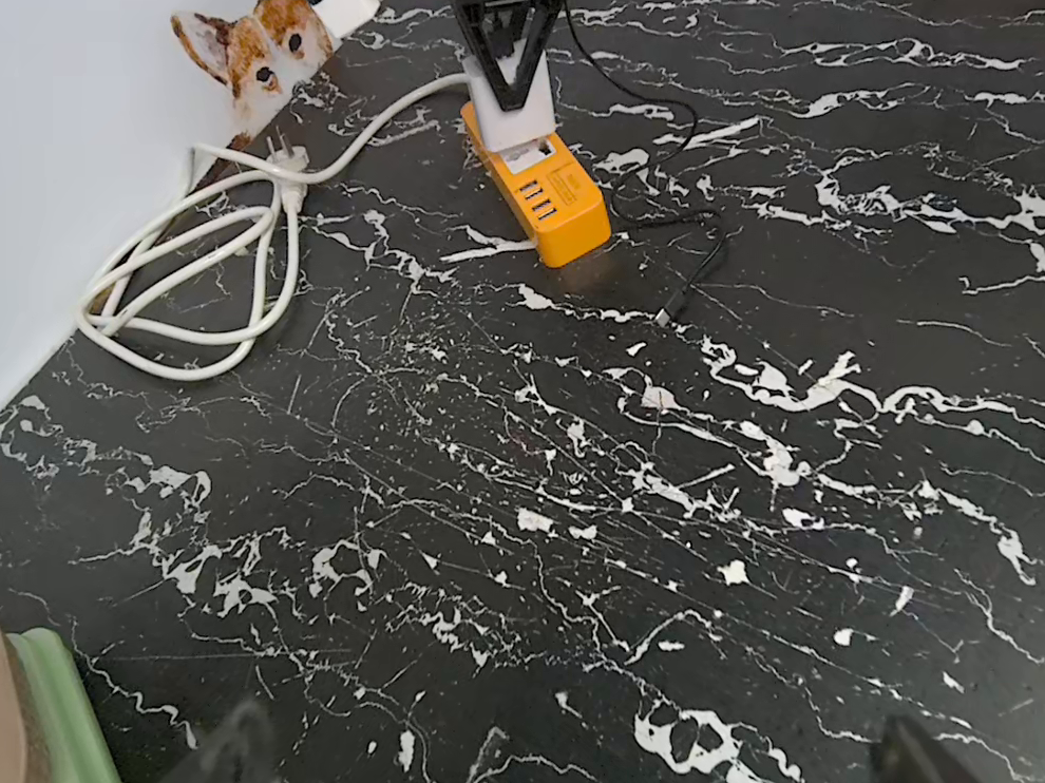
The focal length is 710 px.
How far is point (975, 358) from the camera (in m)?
0.362
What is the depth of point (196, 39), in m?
0.613
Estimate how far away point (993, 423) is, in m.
0.341
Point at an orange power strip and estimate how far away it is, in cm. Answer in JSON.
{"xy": [540, 176], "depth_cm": 46.6}
